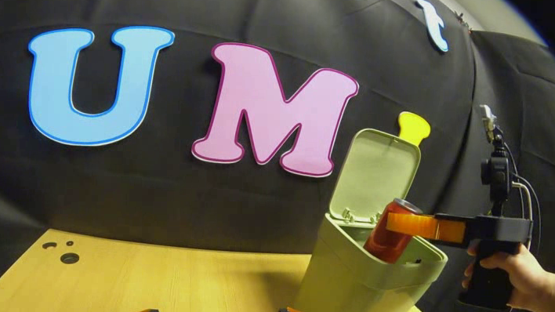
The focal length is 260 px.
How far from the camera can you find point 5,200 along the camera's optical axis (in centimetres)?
34.5

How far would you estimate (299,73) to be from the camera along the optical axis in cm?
51.0

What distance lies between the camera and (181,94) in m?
0.445

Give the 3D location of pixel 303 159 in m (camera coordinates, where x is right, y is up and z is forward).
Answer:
(0.061, -0.008, 0.585)

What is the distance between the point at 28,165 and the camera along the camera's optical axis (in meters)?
0.363

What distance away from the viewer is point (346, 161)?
1.472 ft

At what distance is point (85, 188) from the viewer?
0.445 metres

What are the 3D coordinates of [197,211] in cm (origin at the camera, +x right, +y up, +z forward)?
(-18.6, -14.5, 55.1)

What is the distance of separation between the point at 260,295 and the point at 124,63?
0.632m

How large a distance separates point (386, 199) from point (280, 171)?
254mm

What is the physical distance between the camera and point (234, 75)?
0.465 m

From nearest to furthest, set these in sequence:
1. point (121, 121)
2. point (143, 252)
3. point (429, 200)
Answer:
point (121, 121) < point (143, 252) < point (429, 200)

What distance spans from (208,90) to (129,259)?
49.5 cm

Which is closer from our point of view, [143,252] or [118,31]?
[118,31]

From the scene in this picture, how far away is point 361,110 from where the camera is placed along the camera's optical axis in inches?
22.37

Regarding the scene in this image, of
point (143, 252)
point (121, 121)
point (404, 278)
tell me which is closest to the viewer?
point (404, 278)

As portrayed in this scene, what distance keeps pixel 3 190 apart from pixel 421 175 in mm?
1203

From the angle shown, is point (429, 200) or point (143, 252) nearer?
point (143, 252)

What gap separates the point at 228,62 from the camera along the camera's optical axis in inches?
17.57

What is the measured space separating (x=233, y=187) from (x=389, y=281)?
0.397 m

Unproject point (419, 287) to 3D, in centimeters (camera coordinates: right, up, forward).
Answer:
(27.0, -23.3, 33.6)

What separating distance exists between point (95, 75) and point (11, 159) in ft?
1.027
